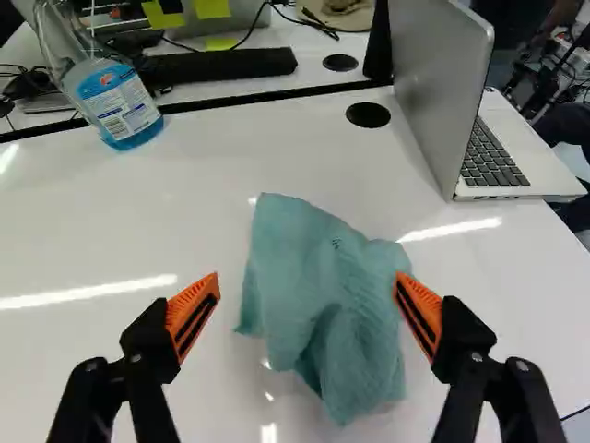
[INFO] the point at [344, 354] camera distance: 7.1 in
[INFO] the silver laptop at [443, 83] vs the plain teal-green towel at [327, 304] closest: the plain teal-green towel
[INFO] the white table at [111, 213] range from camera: 12.8 in
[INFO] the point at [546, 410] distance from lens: 3.1 in
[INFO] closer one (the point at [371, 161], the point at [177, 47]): the point at [371, 161]
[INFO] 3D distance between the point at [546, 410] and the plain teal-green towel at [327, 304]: 5.0 in
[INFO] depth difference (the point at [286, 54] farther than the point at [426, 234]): 8.8 in
